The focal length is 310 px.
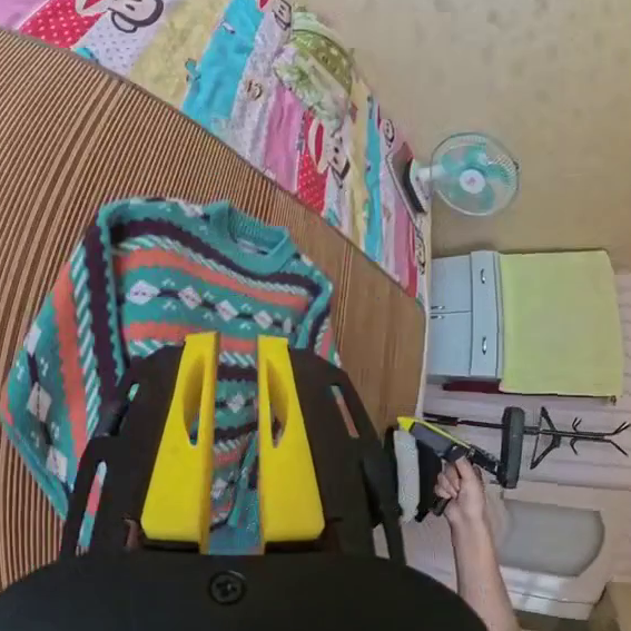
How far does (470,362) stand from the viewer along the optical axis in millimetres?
2187

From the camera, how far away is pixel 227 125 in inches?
22.58

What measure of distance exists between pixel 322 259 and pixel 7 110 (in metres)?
0.712

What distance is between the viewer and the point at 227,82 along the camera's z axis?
586mm

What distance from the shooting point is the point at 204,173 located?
510 millimetres

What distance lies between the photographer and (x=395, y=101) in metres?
1.286

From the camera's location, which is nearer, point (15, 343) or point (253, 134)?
point (15, 343)

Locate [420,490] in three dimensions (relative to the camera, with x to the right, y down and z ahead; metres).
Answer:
(0.396, 0.596, 0.985)

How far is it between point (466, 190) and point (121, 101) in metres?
1.382

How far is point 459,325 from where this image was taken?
231.0 cm

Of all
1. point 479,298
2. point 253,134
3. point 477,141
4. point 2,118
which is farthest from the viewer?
point 479,298

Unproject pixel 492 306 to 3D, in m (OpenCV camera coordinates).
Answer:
(1.337, -0.084, 2.207)

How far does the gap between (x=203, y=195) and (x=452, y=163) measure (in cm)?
120.4

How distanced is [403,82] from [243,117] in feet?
3.277

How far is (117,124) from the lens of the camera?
0.373m

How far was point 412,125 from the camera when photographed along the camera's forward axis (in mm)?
1408

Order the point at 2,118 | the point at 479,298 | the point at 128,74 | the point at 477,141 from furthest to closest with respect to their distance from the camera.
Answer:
the point at 479,298 → the point at 477,141 → the point at 128,74 → the point at 2,118

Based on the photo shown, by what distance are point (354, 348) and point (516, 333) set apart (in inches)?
73.58

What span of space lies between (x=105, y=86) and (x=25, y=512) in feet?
2.117

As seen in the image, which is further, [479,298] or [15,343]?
[479,298]

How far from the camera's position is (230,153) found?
1.872 feet

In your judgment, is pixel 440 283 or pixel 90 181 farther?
pixel 440 283

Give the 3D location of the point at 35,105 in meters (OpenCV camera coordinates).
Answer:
(-0.363, -0.313, 0.259)
